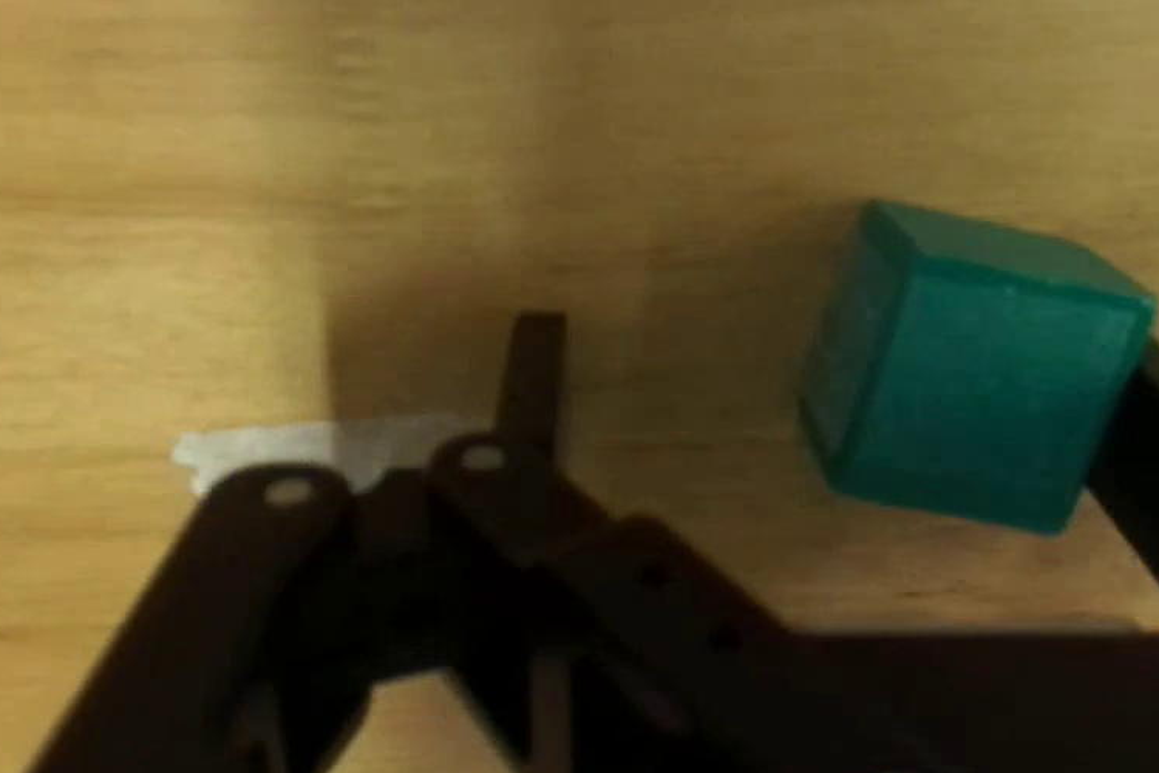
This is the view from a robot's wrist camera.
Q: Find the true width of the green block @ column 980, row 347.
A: That'd be about 39 mm.
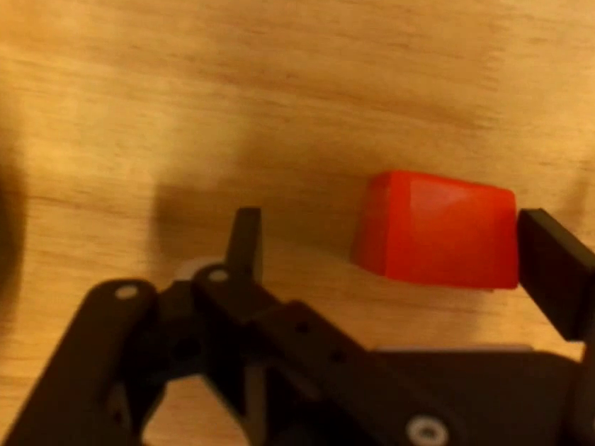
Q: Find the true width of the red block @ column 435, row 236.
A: That'd be about 32 mm.
